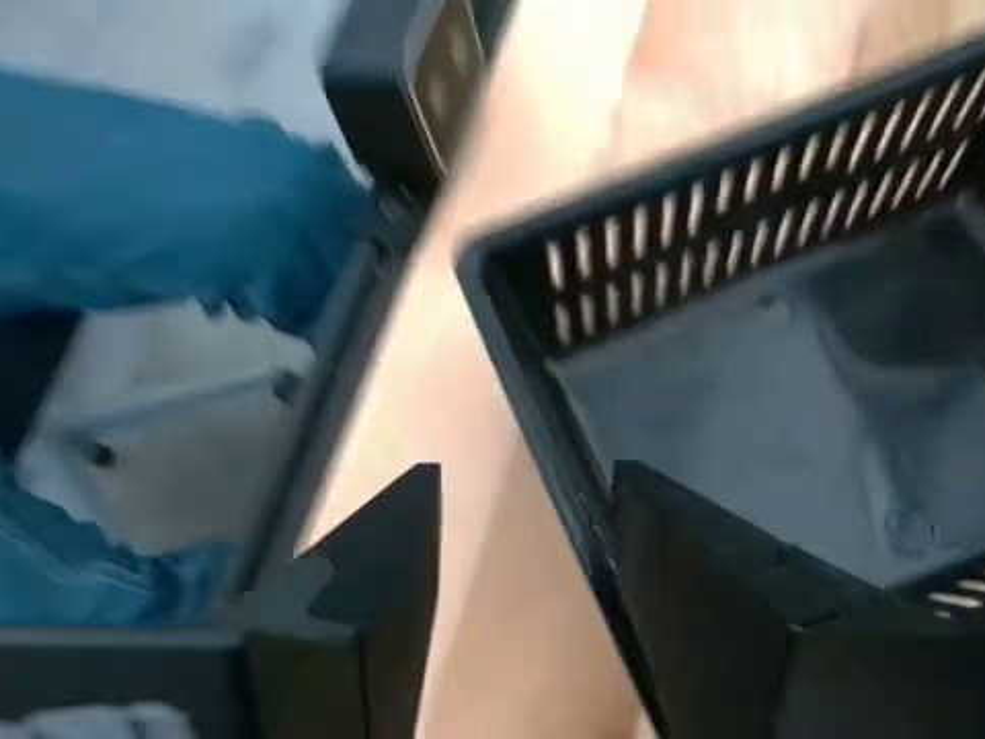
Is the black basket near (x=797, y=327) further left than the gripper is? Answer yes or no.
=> No.
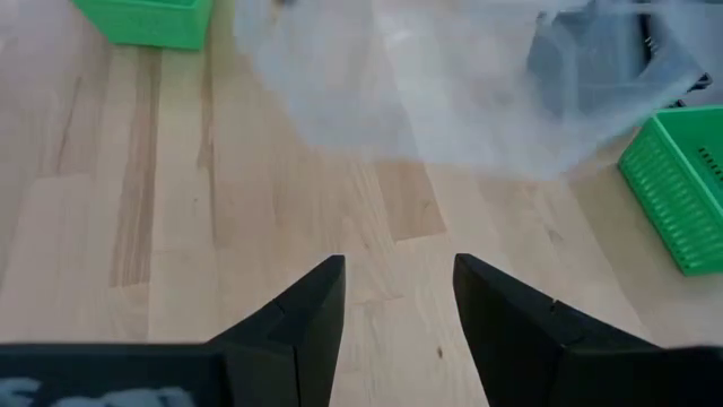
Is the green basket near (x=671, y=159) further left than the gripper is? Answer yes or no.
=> No.
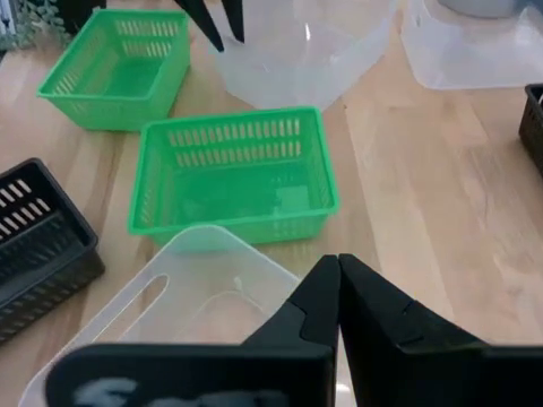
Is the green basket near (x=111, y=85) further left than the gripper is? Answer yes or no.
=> Yes.
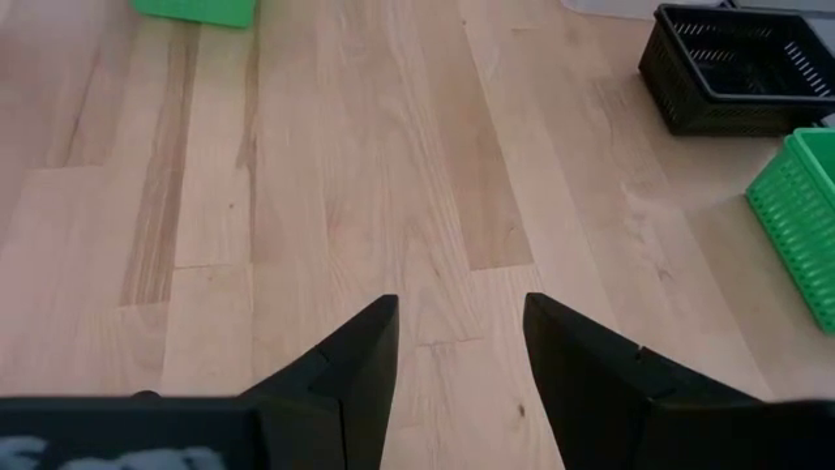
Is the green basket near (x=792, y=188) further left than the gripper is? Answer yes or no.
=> No.
